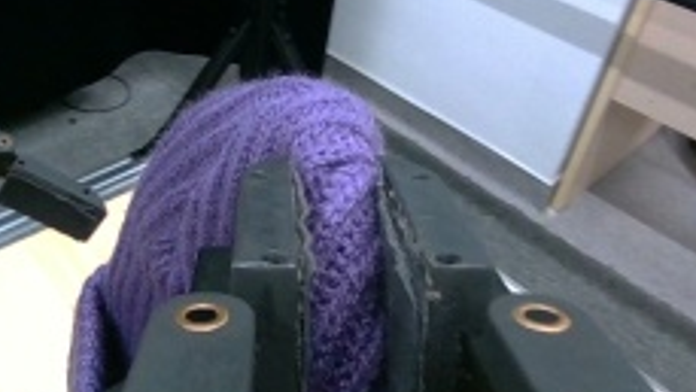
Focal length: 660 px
(1) When you look at this photo, can you tell me which of the two, the hat at x=305, y=138 or the point at x=542, y=241, is positioned farther away from the camera that took it?
Solution: The point at x=542, y=241 is further.
(2) How long would a straight line from the hat at x=305, y=138 to the point at x=50, y=141 be, in feet?
Solution: It comes to 5ft.
(3) In this picture, how far from the camera is the point at x=627, y=287, in feet?
Solution: I'd say 5ft.
(4) distance camera the point at x=50, y=141
[feet]
Solution: 5ft.
